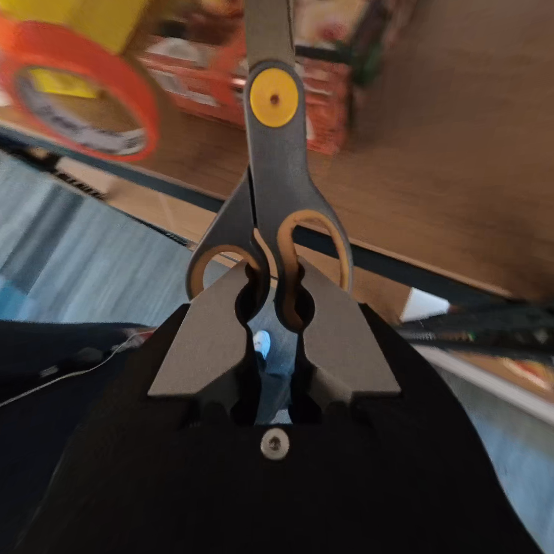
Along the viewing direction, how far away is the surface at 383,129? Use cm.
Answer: About 20.9 centimeters.
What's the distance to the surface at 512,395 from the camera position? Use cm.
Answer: I'd estimate 98.0 centimeters.
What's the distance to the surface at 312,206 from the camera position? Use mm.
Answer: Close to 102 millimeters.
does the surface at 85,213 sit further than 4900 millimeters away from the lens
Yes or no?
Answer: No.
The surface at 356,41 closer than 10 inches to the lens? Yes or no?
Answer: Yes.
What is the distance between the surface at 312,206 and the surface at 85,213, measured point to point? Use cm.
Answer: It's about 249.4 centimeters.
